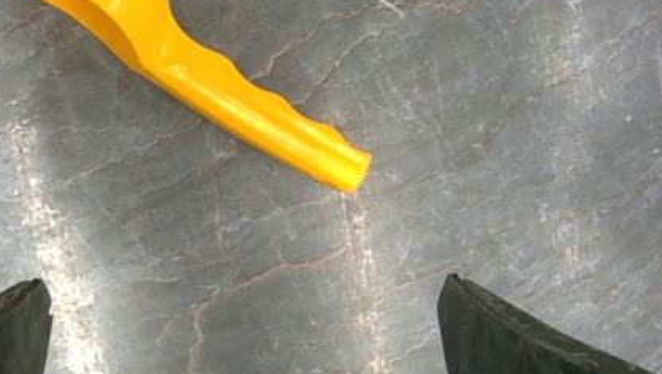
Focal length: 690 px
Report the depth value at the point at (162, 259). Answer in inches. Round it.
12 in

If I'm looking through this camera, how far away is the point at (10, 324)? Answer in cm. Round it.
12 cm

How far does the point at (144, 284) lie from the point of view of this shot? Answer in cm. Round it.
32 cm

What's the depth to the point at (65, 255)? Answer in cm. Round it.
30 cm

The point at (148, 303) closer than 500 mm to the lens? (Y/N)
Y

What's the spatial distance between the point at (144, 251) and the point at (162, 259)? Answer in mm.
9 mm

